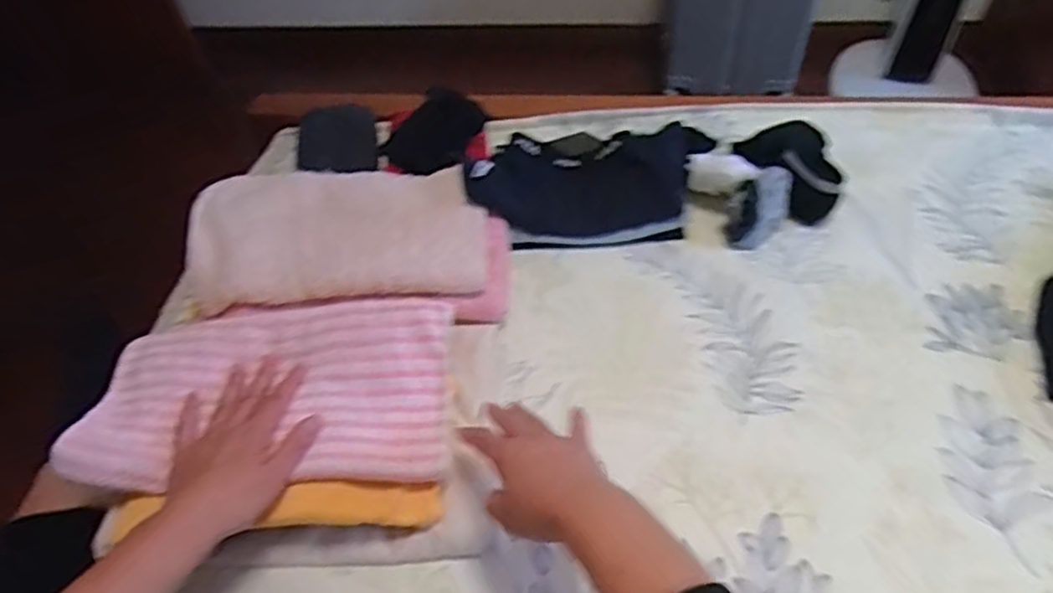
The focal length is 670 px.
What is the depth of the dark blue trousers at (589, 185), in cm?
78.6
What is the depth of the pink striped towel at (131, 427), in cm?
58.1
